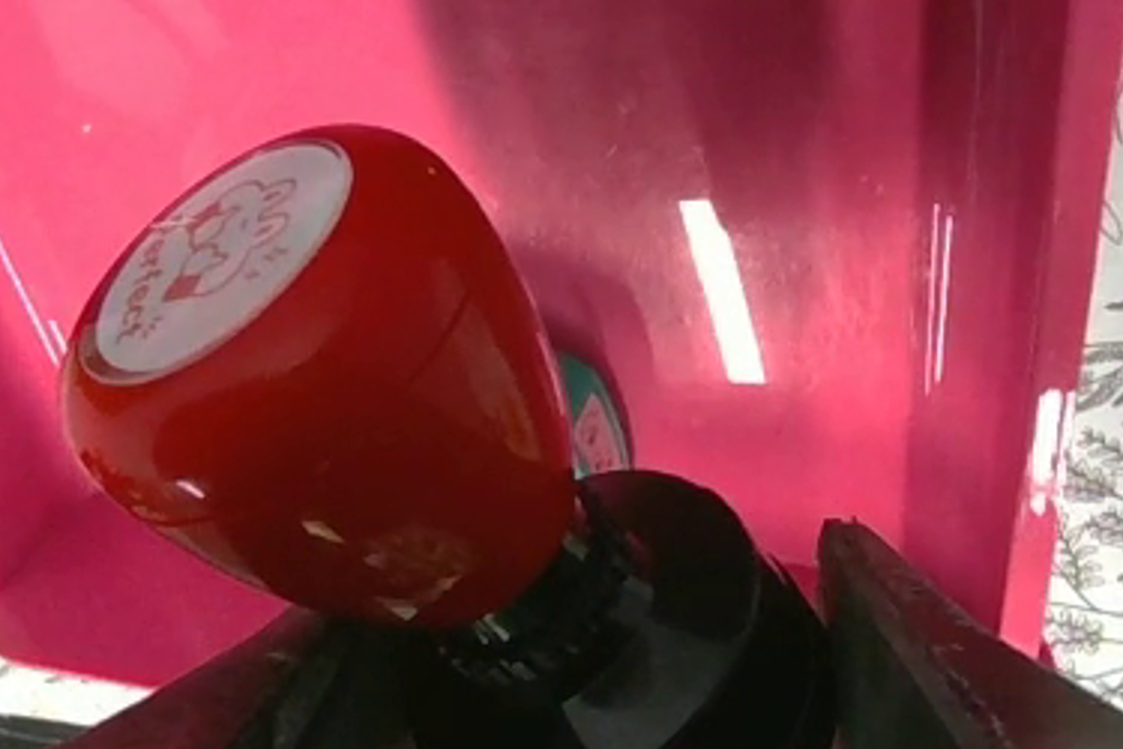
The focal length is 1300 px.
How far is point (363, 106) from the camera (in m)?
0.17
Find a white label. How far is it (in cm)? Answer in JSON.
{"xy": [220, 259], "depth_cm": 10.4}
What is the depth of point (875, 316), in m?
0.17
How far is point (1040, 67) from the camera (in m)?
0.12
